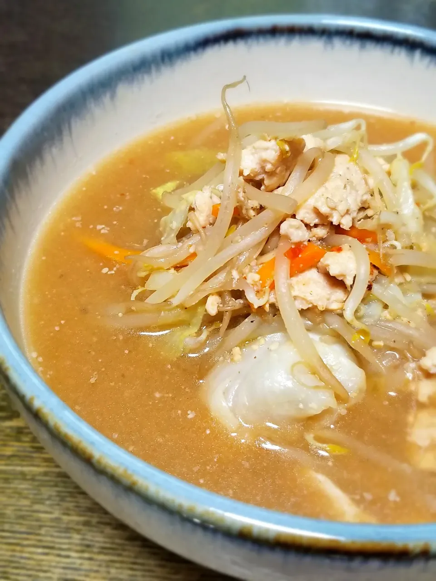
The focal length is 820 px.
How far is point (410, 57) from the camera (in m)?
0.357
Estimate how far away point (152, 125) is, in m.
0.363
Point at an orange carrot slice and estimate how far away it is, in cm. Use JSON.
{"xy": [109, 250], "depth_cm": 30.2}
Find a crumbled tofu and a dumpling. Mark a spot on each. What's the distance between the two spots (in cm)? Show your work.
Crumbled tofu: pixel (337, 196), depth ≈ 26.7 cm
Dumpling: pixel (279, 383), depth ≈ 26.1 cm
Offset in the image plane ≈ 6.3 cm
Depth offset = 26.7 − 26.1 = 0.6 cm
Total distance = √(offset in the image plane² + depth offset²) = √(6.3² + 0.6²) = 6.3 cm
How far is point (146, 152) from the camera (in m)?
0.351
